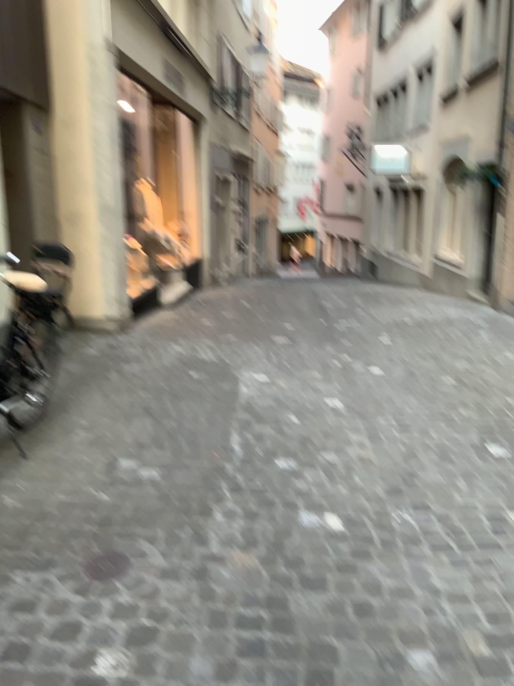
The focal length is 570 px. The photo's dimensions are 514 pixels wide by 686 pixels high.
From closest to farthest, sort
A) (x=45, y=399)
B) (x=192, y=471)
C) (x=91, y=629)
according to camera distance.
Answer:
(x=91, y=629) < (x=192, y=471) < (x=45, y=399)

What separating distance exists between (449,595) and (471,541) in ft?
1.27

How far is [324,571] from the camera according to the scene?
7.23ft

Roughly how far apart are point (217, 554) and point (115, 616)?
475 millimetres

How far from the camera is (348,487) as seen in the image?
2.85 meters

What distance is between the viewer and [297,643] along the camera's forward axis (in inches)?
72.1

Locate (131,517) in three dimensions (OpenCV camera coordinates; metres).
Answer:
(-0.56, 0.77, 2.52)

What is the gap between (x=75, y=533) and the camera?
239cm

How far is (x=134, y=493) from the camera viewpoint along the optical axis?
272cm

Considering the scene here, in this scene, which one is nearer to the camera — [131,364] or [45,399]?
[45,399]

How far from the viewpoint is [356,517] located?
2590 millimetres

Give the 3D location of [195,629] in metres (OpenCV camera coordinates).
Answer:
(-0.21, 0.95, 1.88)

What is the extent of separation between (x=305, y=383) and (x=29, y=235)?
7.47ft

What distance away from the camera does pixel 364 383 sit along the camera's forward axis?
4574 mm

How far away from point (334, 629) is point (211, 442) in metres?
1.56

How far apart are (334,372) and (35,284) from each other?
263cm

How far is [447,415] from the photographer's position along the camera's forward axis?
387 centimetres

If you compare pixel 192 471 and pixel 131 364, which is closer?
pixel 192 471

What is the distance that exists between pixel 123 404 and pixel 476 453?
2.25m

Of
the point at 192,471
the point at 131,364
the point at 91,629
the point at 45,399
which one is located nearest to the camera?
the point at 91,629

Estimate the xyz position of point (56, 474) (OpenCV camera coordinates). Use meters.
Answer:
(-1.01, 0.67, 2.87)

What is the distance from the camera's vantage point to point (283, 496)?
108 inches
